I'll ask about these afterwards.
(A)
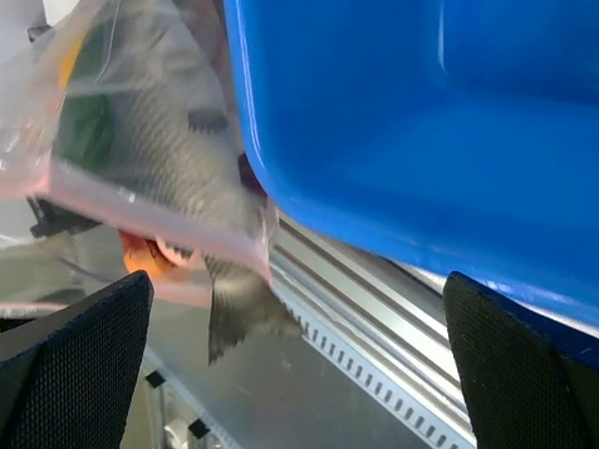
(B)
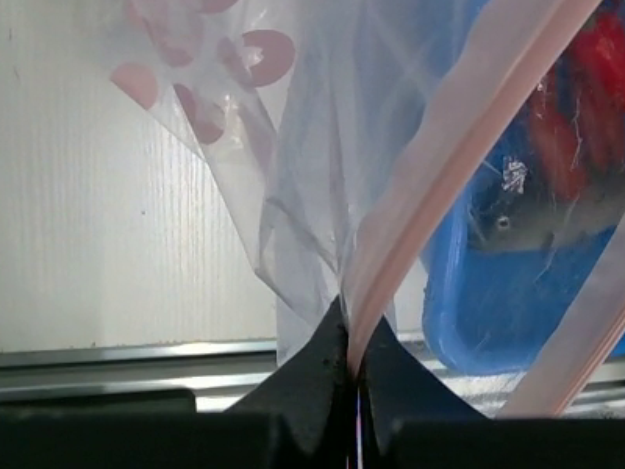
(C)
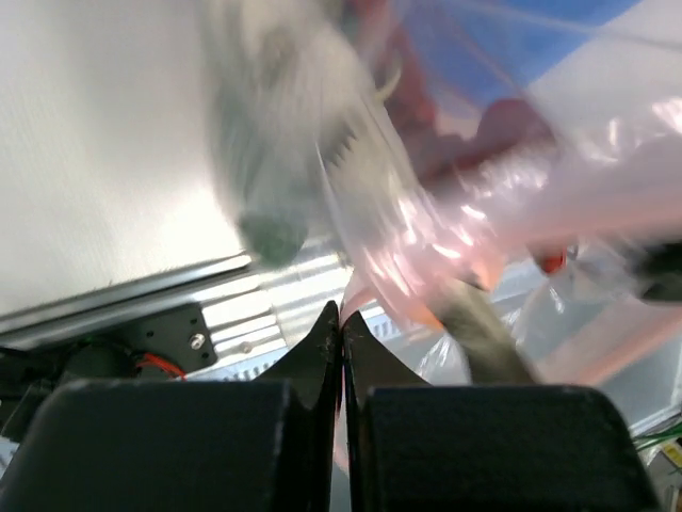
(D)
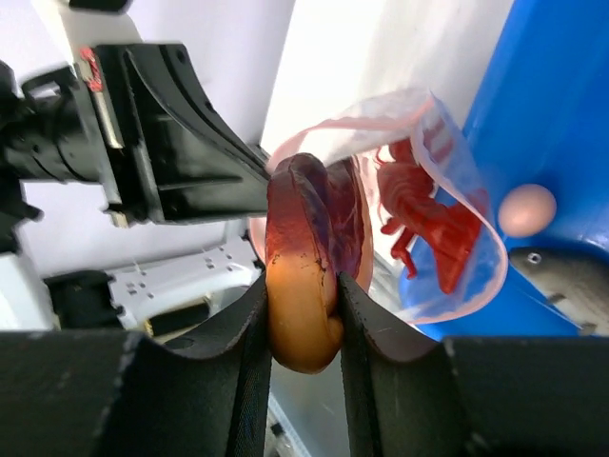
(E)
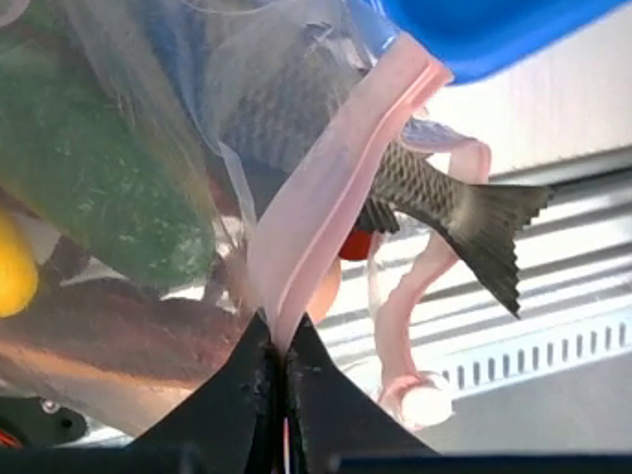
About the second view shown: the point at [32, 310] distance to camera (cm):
39.6
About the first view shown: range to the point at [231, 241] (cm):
27.2
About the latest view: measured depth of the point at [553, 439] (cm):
53.4
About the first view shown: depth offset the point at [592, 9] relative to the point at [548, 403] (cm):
14.5
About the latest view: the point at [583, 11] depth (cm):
27.8
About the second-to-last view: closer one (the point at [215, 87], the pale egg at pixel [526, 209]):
pale egg at pixel [526, 209]
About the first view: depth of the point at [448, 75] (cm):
29.0
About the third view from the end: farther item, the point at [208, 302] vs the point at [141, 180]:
point at [208, 302]
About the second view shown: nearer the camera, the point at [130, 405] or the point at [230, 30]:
point at [230, 30]
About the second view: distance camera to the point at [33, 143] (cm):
35.7
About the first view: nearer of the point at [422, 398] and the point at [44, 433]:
point at [44, 433]
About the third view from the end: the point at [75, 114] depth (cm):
31.3
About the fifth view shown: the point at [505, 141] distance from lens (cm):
43.2
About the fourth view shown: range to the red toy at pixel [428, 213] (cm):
26.4
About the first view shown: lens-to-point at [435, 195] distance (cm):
21.7
